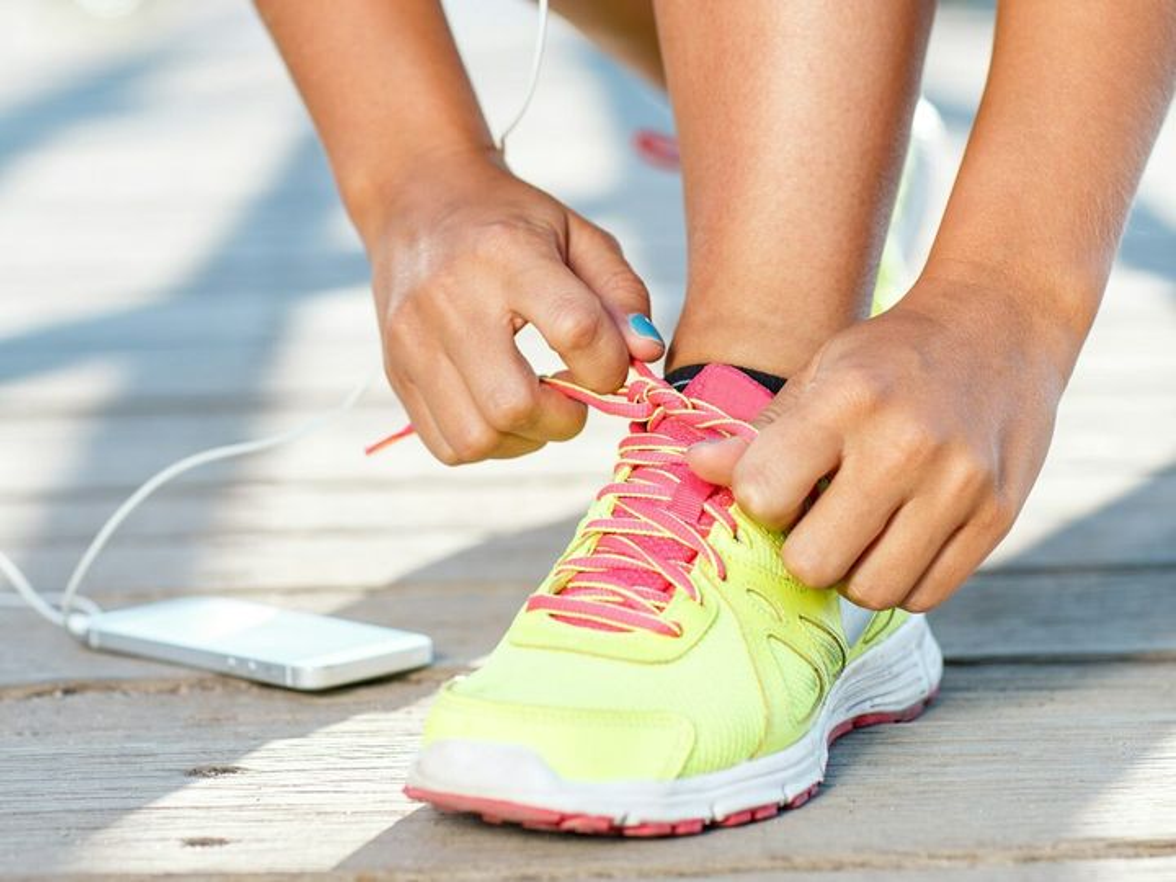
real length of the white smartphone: 12.8 centimetres
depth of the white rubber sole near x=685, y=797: 87.9 centimetres
